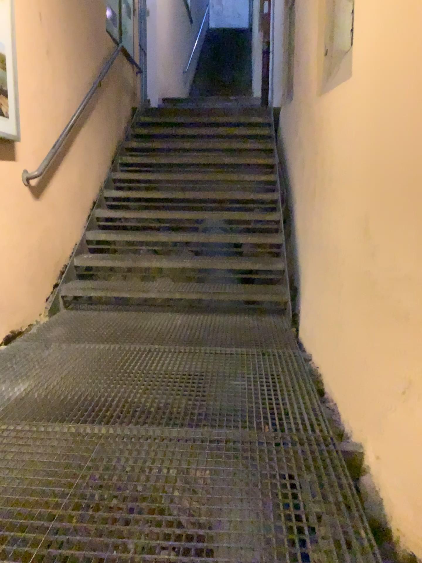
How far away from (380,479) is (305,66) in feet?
10.9

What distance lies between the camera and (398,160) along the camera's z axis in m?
1.39

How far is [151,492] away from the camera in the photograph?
131 cm

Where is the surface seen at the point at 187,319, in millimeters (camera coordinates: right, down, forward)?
(-150, 280, 3012)

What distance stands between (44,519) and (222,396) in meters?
0.92

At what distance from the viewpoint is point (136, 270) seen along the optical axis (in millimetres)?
3551

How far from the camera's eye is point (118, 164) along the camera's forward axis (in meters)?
4.80

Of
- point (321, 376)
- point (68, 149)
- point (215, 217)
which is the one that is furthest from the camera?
point (215, 217)

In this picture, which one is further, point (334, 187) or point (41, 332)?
point (41, 332)

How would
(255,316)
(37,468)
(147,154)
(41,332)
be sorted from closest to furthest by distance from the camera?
(37,468) → (41,332) → (255,316) → (147,154)

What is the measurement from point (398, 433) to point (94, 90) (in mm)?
3995

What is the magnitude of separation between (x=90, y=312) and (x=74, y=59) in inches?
83.2

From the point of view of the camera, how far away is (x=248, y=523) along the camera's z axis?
1185mm

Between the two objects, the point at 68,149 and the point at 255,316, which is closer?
the point at 255,316

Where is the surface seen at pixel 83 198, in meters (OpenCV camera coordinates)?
(-1.06, -0.65, 3.92)

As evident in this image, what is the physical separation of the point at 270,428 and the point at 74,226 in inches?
101

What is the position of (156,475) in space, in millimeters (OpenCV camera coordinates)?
(-161, 596, 1399)

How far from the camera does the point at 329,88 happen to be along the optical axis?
2674 millimetres

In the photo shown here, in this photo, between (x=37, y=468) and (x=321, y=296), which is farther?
(x=321, y=296)

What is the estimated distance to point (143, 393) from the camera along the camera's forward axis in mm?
1985

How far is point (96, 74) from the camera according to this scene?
4.39 meters

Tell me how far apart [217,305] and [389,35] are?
2.13 metres

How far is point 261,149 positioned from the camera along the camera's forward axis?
4996 mm
